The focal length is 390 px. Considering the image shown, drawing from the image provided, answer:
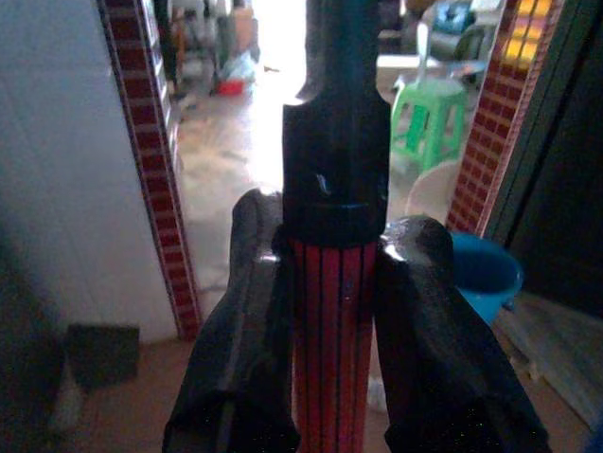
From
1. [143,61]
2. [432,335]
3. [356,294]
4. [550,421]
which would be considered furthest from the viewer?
[550,421]

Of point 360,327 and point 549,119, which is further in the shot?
point 549,119

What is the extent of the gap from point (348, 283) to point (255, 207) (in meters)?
0.031

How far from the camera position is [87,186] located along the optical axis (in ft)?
2.534

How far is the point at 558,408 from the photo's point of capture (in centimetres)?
88.3

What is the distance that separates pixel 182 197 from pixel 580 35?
0.964 meters

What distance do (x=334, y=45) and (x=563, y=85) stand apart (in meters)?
1.090

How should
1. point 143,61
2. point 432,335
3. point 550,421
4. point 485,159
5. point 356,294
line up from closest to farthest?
point 432,335 < point 356,294 < point 143,61 < point 550,421 < point 485,159

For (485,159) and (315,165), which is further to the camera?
(485,159)

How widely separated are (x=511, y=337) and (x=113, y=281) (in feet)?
3.396

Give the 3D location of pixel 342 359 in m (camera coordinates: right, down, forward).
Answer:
(0.010, 0.032, 0.094)

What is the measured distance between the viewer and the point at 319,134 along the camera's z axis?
70 millimetres

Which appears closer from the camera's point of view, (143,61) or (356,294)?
(356,294)

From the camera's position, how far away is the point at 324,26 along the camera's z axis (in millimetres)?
66

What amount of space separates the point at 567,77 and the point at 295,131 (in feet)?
3.571

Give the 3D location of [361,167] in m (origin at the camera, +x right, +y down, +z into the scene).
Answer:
(0.011, -0.011, 0.071)

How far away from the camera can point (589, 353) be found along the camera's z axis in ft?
3.294

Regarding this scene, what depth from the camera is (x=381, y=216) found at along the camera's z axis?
0.256 feet

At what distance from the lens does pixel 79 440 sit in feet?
2.683

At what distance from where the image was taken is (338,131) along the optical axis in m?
0.069

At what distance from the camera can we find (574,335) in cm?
105.4

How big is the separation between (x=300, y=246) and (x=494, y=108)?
1127 mm

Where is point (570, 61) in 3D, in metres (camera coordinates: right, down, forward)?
(0.620, -0.381, 0.879)
